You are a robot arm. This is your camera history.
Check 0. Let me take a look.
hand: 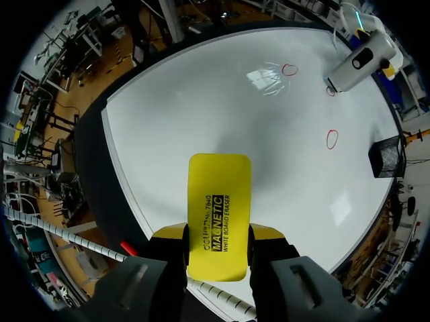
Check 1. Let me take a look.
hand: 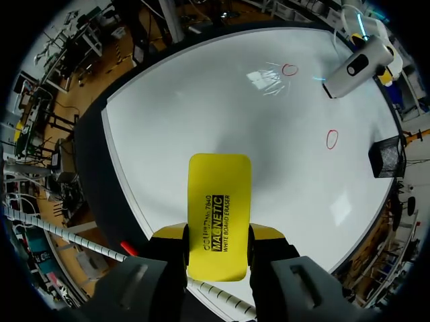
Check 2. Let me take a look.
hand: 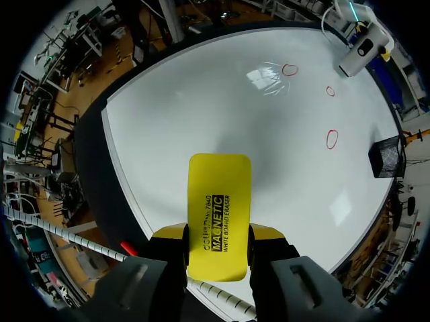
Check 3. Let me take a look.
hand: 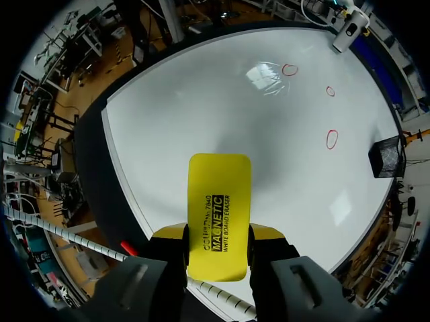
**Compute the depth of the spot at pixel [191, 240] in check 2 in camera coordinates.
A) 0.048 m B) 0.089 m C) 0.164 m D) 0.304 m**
B)

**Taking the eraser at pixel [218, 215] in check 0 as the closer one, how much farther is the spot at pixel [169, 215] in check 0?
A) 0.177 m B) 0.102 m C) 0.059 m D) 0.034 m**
B)

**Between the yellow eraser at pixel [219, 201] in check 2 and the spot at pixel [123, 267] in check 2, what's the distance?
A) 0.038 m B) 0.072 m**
B)

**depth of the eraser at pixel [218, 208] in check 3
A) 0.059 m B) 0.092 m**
B)

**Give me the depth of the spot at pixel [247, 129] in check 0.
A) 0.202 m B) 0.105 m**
A)

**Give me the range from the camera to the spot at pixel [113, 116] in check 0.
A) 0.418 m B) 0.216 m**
B)

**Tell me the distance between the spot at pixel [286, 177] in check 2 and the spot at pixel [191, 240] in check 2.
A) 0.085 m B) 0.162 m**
B)

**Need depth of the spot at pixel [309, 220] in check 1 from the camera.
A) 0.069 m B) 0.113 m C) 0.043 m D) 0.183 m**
D)

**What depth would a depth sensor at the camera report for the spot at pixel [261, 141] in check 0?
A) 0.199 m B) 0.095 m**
A)

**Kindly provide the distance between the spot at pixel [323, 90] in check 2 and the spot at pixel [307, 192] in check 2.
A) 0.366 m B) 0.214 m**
B)

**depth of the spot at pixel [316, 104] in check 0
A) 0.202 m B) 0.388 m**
A)

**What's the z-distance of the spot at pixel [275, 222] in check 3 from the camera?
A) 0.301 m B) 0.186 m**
B)

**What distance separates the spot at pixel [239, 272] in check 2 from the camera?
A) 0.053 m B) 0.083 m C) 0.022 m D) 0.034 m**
B)

